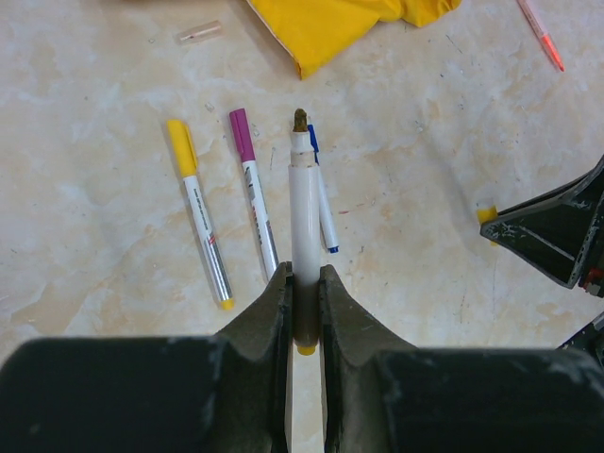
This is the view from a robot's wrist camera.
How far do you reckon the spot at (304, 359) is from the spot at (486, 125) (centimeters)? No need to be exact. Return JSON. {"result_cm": 29}
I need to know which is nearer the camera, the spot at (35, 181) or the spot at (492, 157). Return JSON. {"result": "spot at (35, 181)"}
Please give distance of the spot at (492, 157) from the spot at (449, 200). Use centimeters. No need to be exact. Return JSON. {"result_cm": 7}
